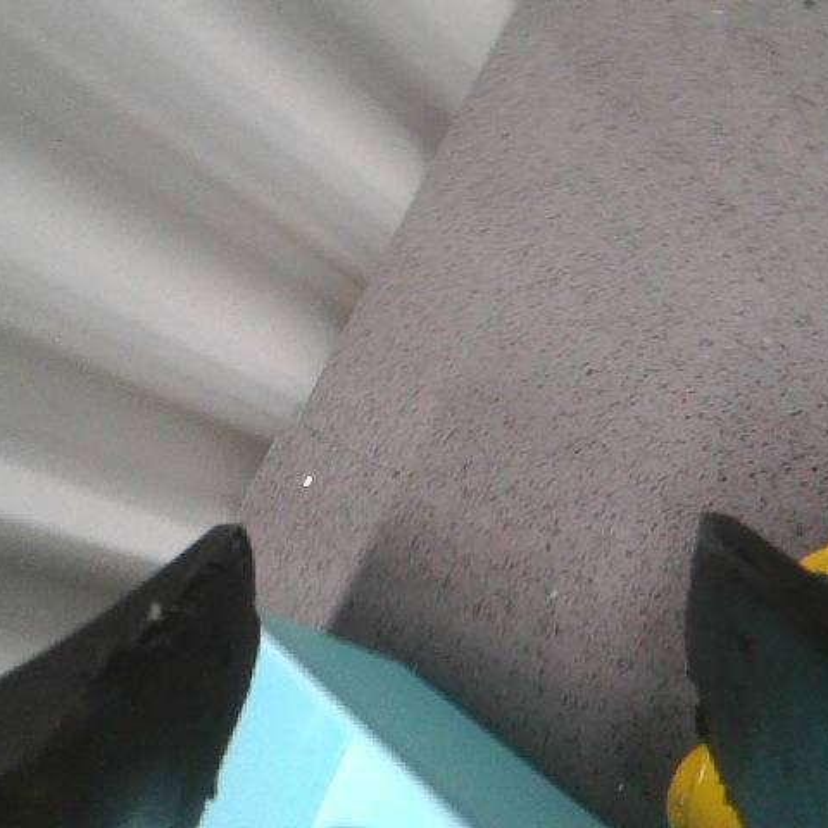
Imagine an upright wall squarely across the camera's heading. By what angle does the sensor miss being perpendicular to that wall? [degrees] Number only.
50
